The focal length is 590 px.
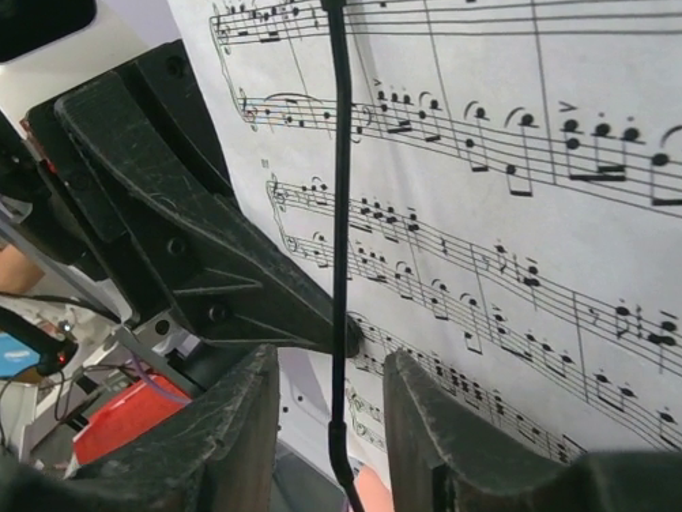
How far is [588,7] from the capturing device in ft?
0.217

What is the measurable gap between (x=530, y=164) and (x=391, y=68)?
0.032 m

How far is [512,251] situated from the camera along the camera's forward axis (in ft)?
0.321

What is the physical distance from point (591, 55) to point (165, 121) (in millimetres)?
161

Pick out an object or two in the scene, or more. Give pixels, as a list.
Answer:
- wire [343,158]

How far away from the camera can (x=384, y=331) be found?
16.0cm

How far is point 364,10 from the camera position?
0.334 ft

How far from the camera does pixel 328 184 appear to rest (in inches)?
5.68

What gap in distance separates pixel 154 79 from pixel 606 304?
167mm

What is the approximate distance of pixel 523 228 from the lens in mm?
93

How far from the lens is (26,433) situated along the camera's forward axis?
61.6cm

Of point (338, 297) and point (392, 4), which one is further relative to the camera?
point (338, 297)

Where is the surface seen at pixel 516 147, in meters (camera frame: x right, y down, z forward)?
(0.025, -0.016, 0.086)

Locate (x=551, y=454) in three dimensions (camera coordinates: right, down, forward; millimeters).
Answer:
(43, 40, 118)

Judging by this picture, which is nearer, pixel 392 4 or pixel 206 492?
pixel 206 492

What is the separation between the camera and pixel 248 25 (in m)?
0.133

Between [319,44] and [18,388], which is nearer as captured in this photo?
[319,44]

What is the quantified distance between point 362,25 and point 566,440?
0.280ft
